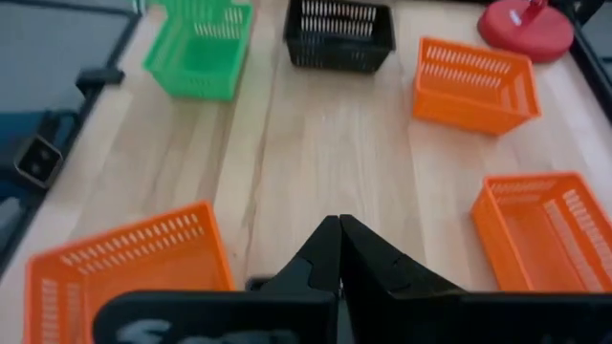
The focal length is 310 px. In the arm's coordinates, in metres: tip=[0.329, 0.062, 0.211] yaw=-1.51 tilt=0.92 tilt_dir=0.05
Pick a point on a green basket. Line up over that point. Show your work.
Green basket: at (194, 60)
Spot straight below the gripper: (317, 316)
Error right in the image ≈ -0.176 m
Error up in the image ≈ 0.341 m
Image right, in the arm's axes = (cos(yaw), sin(yaw)) = (cos(-1.51), sin(-1.51)) = (0.061, -0.998)
Image up, in the arm's axes = (-sin(yaw), cos(yaw)) = (0.998, 0.061)
Move = error right × image right + error up × image up = -0.176 × (0.061, -0.998) + 0.341 × (0.998, 0.061) = (0.330, 0.196) m
New position = tip + move = (0.329, 0.062) + (0.330, 0.196) = (0.659, 0.258) m
Length of the move = √(0.330² + 0.196²) = 0.384 m
Lined up before the move (within 0.02 m)? 0.384 ≥ 0.02, so no
